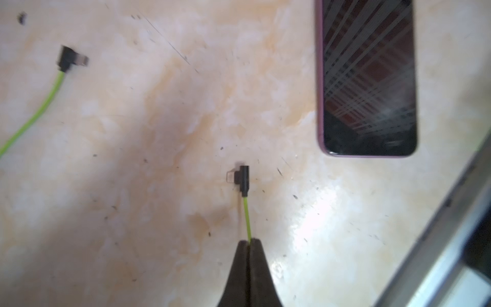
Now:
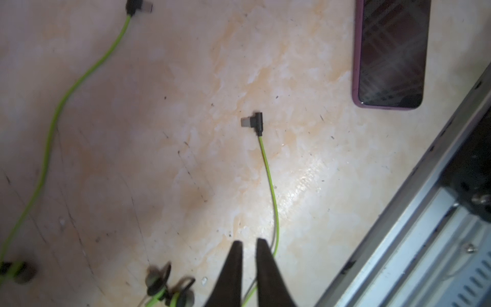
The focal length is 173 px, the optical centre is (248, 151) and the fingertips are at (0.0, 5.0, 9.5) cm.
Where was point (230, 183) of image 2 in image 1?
[164, 258]
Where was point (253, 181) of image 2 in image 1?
[192, 255]
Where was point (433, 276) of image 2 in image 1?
out of view
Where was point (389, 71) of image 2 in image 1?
[364, 109]
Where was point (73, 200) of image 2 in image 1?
out of view
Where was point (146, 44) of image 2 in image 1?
[79, 98]
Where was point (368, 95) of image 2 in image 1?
[340, 141]
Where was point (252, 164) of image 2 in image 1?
[192, 233]
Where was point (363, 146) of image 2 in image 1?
[338, 207]
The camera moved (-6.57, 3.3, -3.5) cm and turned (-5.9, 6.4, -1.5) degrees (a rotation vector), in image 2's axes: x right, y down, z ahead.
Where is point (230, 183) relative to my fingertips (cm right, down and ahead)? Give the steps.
Same point in image 1: (164, 258)
Lens distortion: small
Corrected for the turn = (164, 258) rotated by (5.9, -6.4, 1.5) degrees = (142, 238)
Disparity in x = 142 − 230 = -88 px
Pixels from centre = 142 − 248 = -106 px
Depth = (focal length × move right − pixels from centre × move ahead) ÷ disparity = (173 × (-6.57) − (-106) × (-3.5)) ÷ (-88) = (-1136.61 − 371) ÷ (-88) = -1507.61 ÷ (-88) = 17.1 cm
Right of the camera ≈ -1.8 cm
Down from the camera ≈ 3.0 cm
From the fingertips = (right, down, depth) − fingertips = (-1.8, 3.0, 17.1) − (0.0, 5.0, 9.5) = (-1.8, -2.0, 7.6) cm
Would closing now pinch that exact spot? no
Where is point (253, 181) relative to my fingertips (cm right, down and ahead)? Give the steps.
Same point in image 1: (192, 255)
Lens distortion: small
Corrected for the turn = (192, 255) rotated by (5.9, -6.4, 1.5) degrees = (171, 234)
Disparity in x = 171 − 253 = -82 px
Pixels from centre = 171 − 248 = -77 px
Depth = (focal length × move right − pixels from centre × move ahead) ÷ disparity = (173 × (-6.57) − (-77) × (-3.5)) ÷ (-82) = (-1136.61 − 269.5) ÷ (-82) = -1406.11 ÷ (-82) = 17.1 cm
Right of the camera ≈ 0.5 cm
Down from the camera ≈ 2.8 cm
From the fingertips = (right, down, depth) − fingertips = (0.5, 2.8, 17.1) − (0.0, 5.0, 9.5) = (0.5, -2.2, 7.6) cm
Would closing now pinch that exact spot? no
